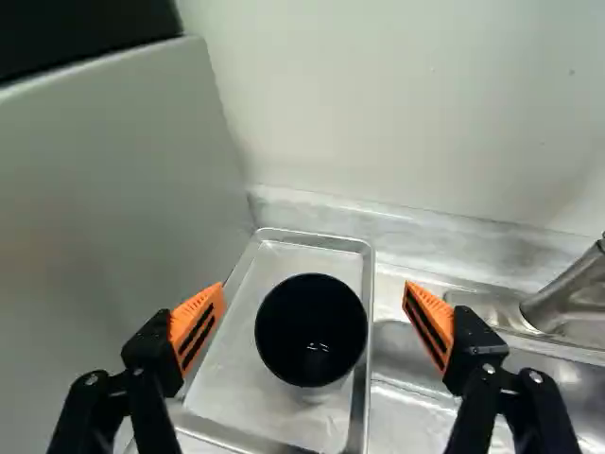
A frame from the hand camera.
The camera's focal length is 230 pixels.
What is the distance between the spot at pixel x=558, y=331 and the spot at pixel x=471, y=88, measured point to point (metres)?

roughly 0.349 metres

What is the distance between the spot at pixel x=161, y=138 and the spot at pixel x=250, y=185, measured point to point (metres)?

roughly 0.231 metres

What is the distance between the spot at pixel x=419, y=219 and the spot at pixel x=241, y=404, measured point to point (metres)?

roughly 0.363 metres

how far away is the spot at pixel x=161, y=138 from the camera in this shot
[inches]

roughly 8.0 inches

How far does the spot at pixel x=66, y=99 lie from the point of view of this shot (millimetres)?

roughly 133 millimetres

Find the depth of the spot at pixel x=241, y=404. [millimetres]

roughly 269 millimetres

